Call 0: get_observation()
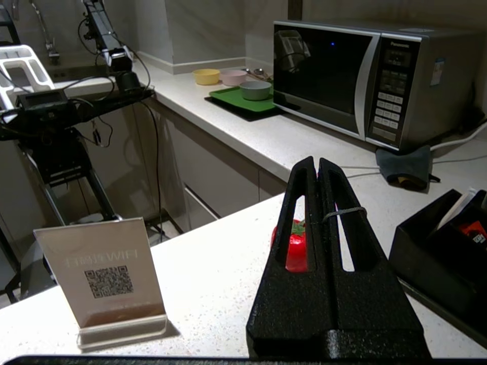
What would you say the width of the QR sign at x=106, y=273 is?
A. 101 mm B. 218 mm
A
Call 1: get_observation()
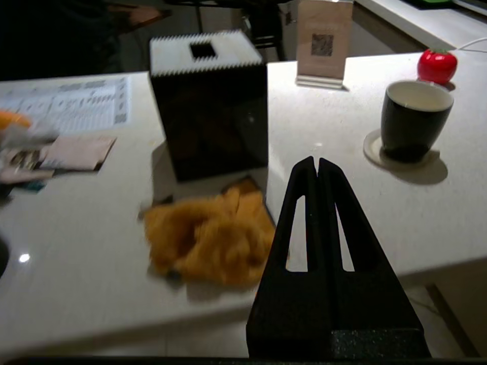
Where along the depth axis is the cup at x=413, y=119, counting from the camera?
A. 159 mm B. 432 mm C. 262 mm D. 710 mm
B
